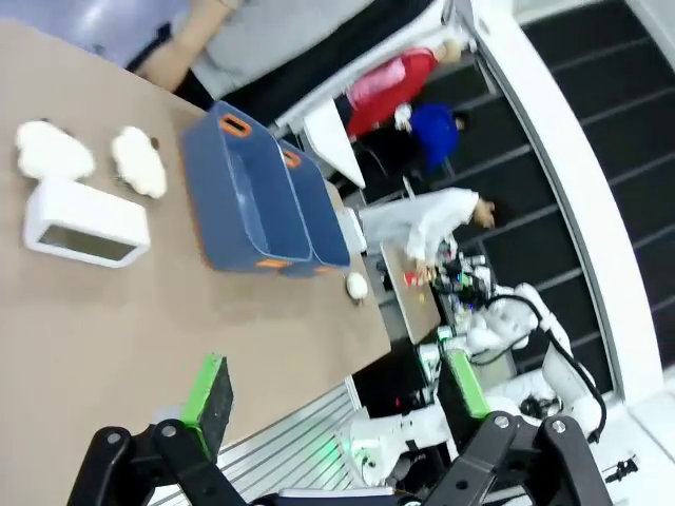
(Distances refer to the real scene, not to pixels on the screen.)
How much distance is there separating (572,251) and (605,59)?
2294 millimetres

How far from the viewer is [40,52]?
344 mm

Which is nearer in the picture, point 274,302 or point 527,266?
point 274,302

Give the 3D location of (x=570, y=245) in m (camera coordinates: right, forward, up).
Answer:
(2.576, 3.691, 0.151)

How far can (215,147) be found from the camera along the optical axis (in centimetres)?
54.7

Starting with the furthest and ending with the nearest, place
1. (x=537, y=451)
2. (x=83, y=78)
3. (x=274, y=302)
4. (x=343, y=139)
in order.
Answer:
1. (x=343, y=139)
2. (x=274, y=302)
3. (x=83, y=78)
4. (x=537, y=451)

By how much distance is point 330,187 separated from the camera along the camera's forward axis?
127.0 centimetres

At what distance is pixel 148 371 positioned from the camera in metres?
0.389

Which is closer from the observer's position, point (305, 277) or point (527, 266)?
point (305, 277)

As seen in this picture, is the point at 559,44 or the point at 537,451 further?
the point at 559,44

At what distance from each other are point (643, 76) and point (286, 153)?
4.609 m

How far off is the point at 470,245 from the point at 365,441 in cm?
346.9

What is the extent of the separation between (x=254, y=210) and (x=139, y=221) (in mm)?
377

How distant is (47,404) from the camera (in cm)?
26.1

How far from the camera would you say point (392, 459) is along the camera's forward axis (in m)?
1.007

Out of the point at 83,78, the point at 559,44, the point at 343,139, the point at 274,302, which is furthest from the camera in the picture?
the point at 559,44

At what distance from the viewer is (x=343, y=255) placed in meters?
0.885

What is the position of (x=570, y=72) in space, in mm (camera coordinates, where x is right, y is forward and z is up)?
(2587, 3331, 2072)

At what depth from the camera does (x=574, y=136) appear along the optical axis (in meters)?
3.414

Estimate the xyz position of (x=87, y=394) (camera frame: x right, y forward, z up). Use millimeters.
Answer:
(-248, 305, -135)

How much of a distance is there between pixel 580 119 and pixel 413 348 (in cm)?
328.0

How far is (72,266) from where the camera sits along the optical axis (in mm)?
342

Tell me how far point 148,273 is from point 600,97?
4.585 metres
